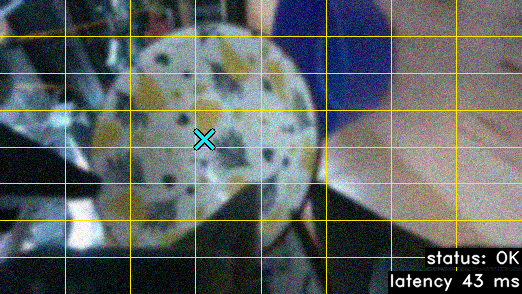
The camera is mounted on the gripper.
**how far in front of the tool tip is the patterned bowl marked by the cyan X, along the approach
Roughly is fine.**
about 68 millimetres

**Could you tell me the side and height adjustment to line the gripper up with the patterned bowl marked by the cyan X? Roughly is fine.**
49 millimetres to the left, then 3 millimetres up

